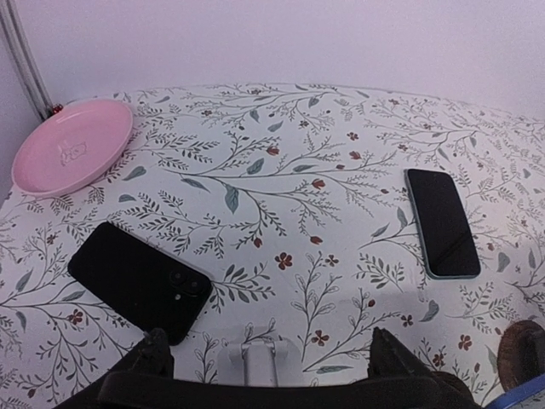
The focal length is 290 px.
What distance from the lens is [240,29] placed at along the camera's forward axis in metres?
0.392

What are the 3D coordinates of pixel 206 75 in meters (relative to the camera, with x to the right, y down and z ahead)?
(-0.106, -0.211, 0.451)

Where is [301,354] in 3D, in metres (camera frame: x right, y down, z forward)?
(0.026, 0.125, 0.213)

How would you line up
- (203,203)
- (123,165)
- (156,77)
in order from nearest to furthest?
1. (203,203)
2. (123,165)
3. (156,77)

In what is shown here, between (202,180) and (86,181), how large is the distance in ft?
0.467

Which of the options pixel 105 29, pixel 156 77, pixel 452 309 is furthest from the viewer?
pixel 156 77

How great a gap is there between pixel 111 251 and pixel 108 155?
0.485 ft

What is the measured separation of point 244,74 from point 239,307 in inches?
14.70

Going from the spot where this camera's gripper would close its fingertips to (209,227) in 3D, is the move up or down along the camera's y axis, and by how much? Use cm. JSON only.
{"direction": "up", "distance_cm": 2.4}

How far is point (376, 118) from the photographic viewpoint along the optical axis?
0.417 m

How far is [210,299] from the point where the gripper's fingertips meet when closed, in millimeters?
160

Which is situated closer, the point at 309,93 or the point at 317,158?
the point at 317,158

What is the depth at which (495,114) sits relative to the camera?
47.2cm

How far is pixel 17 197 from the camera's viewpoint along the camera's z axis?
0.991 feet

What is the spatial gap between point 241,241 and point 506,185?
0.397 m

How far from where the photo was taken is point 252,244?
27.7cm

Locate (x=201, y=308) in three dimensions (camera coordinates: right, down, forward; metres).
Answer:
(-0.059, 0.093, 0.234)

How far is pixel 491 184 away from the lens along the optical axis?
13.41 inches

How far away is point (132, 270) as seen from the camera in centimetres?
24.5

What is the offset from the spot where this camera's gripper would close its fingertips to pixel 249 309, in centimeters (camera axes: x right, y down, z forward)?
(-1.8, 4.2, 14.3)

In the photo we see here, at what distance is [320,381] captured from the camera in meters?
0.198

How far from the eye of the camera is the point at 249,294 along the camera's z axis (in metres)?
0.245

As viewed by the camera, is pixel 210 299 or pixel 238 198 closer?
pixel 210 299

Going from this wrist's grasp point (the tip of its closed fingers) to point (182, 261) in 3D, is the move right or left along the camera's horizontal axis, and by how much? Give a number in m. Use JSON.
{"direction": "left", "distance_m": 0.082}

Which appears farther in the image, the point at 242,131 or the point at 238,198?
the point at 242,131

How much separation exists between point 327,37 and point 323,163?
0.221 meters

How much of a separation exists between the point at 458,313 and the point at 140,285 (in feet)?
0.998
